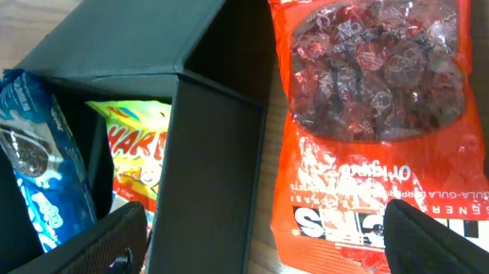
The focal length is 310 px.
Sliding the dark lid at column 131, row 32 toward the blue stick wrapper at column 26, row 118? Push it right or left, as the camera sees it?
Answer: Left.
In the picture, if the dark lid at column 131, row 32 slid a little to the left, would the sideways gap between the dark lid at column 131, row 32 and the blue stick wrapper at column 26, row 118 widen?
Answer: No.
